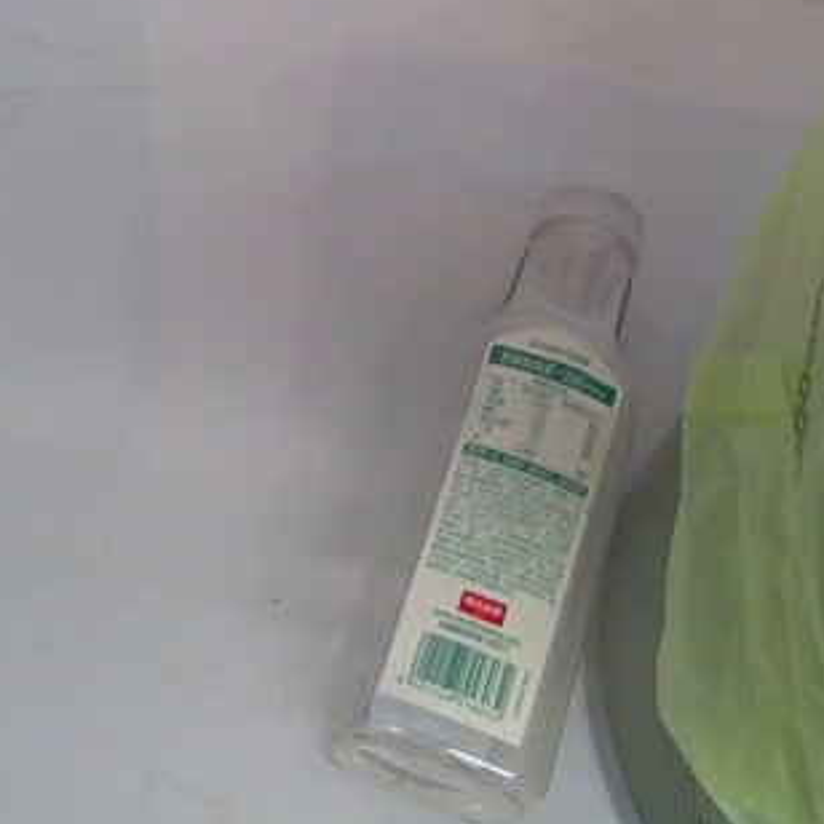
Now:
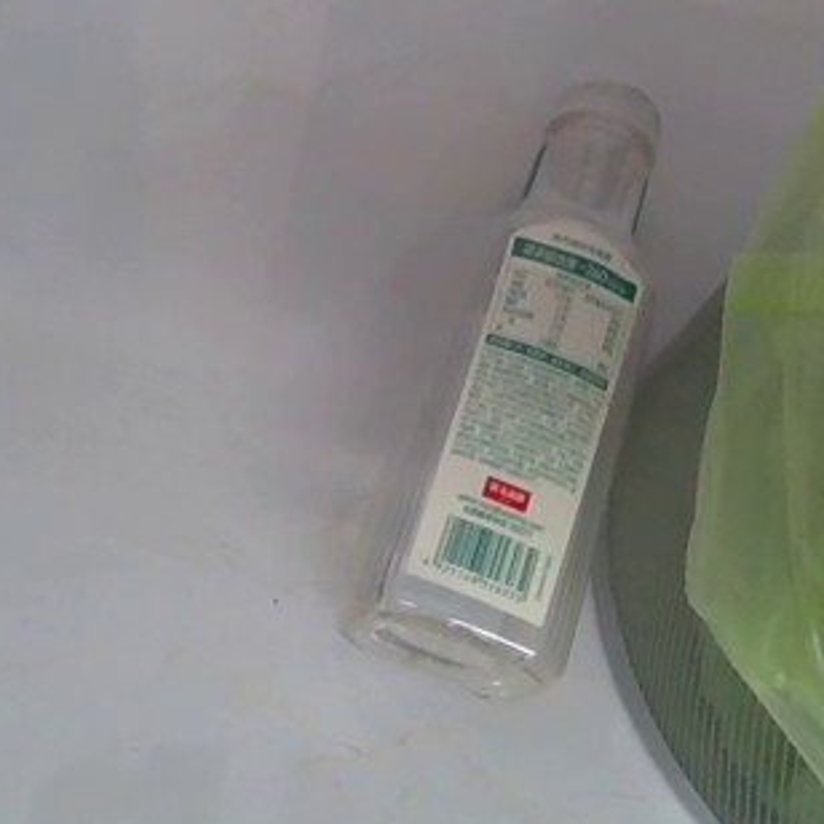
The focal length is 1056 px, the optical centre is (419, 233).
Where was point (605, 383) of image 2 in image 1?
[585, 491]
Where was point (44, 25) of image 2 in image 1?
[40, 149]
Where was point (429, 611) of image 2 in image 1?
[405, 732]
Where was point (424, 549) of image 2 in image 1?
[397, 667]
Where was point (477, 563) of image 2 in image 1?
[452, 680]
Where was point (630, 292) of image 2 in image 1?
[609, 397]
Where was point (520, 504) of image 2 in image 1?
[496, 618]
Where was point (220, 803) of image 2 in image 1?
out of view
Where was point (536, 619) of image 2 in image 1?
[514, 739]
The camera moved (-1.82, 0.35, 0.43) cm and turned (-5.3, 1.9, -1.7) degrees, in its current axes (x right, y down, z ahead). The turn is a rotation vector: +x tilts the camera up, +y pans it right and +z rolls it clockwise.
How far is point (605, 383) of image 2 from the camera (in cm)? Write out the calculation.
Same point in image 1: (585, 491)
Lens distortion: small
Corrected for the turn = (585, 491) rotated by (5.3, -1.9, 1.7) degrees = (540, 393)
Shift in x = 540 - 605 = -65 px
Pixels from centre = 540 - 419 = 121 px
Depth = (focal length × move right - pixels from centre × move ahead) / shift = (1056 × (-1.82) - 121 × 0.43) / (-65) = (-1921.92 - 52.03) / (-65) = -1973.95 / (-65) = 30.4 cm
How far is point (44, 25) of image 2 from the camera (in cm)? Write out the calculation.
Same point in image 1: (40, 149)
Lens distortion: small
Corrected for the turn = (40, 149) rotated by (5.3, -1.9, 1.7) degrees = (-1, 36)
Shift in x = -1 - 44 = -45 px
Pixels from centre = -1 - 419 = -420 px
Depth = (focal length × move right - pixels from centre × move ahead) / shift = (1056 × (-1.82) - (-420) × 0.43) / (-45) = (-1921.92 - (-180.6)) / (-45) = -1741.32 / (-45) = 38.7 cm
